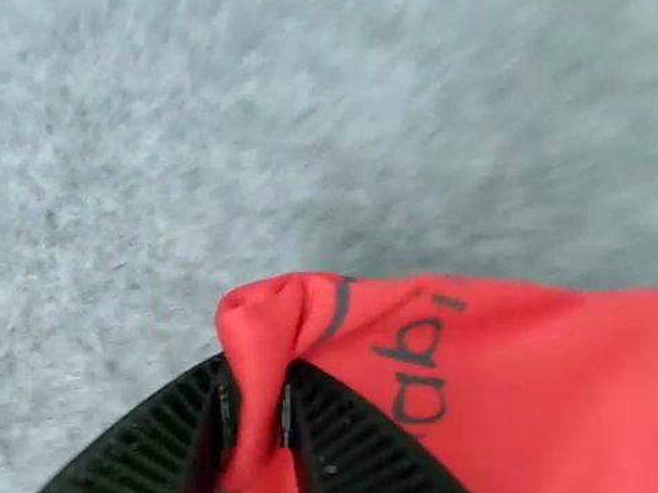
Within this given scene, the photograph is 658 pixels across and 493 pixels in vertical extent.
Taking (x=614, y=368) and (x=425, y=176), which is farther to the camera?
(x=425, y=176)

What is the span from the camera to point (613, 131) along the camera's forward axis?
16.9cm

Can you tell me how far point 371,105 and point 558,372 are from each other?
0.079 meters

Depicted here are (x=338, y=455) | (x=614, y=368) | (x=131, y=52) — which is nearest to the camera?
(x=338, y=455)

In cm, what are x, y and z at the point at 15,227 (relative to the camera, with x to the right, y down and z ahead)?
(-7.8, -0.5, 15.1)

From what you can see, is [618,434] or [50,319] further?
[50,319]

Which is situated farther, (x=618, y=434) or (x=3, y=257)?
(x=3, y=257)

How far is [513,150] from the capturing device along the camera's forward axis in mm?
166

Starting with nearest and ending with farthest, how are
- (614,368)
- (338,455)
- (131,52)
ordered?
(338,455), (614,368), (131,52)

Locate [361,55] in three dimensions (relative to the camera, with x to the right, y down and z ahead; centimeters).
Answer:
(0.8, -4.8, 16.1)

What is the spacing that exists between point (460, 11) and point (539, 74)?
0.025 m

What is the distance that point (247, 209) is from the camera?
16.2cm

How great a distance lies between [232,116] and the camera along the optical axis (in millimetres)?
157

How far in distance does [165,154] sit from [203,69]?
23 millimetres

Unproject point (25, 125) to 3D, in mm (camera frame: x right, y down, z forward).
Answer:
(-73, -29, 147)

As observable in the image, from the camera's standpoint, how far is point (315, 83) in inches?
6.30

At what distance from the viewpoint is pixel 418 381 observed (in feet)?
0.410

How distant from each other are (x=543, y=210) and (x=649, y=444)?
0.211ft

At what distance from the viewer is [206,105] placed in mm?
156

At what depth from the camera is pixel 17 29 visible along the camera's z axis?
0.469 feet

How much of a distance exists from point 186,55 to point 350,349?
0.083 meters

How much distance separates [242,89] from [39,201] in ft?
0.189

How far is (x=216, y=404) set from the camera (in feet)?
0.366
